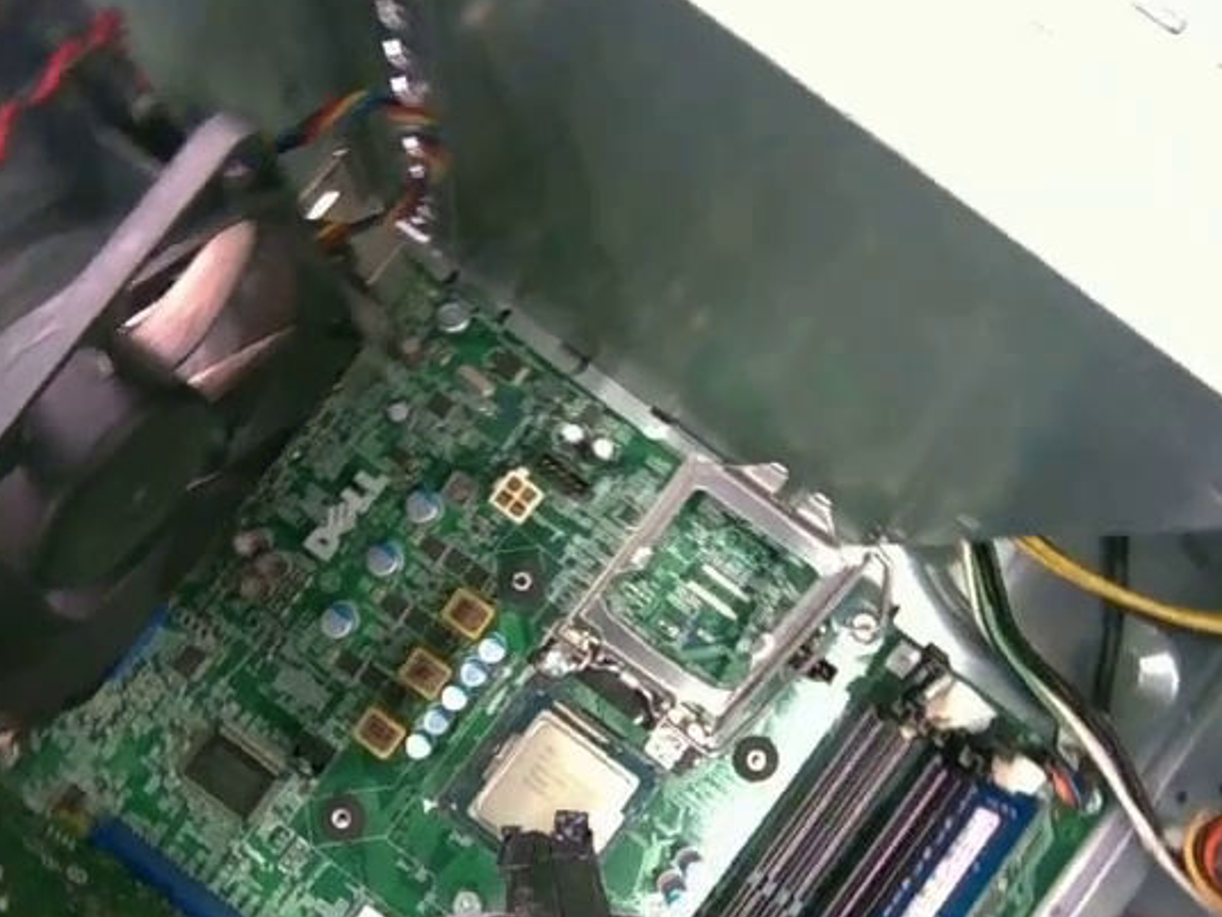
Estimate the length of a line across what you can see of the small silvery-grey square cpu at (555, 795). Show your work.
True size ≈ 3.4 cm
Endpoints: (505, 748), (605, 841)
Size in the image = √((605 - 505)² + (841 - 748)²) = 137 px
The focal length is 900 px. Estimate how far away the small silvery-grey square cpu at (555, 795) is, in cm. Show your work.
Depth = focal length × true size / size in the image = 900 × 3.4 / 137 = 22.3 cm
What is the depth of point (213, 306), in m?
0.136
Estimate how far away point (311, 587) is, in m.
0.233
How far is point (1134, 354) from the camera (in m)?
0.098
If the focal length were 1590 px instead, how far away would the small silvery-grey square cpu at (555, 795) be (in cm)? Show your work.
Depth = focal length × true size / size in the image = 1590 × 3.4 / 137 = 39.5 cm
